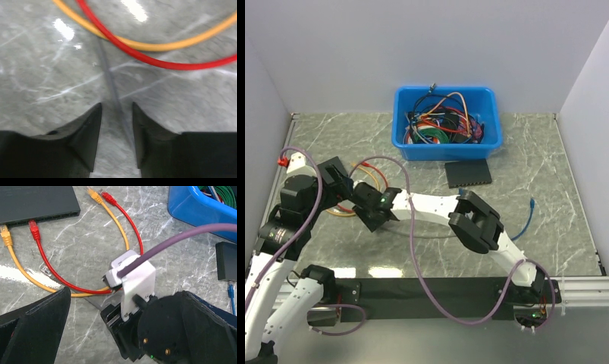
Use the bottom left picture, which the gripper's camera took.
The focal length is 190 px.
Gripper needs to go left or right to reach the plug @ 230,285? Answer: The plug @ 230,285 is positioned to the gripper's right.
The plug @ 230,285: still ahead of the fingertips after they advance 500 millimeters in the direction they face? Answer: No
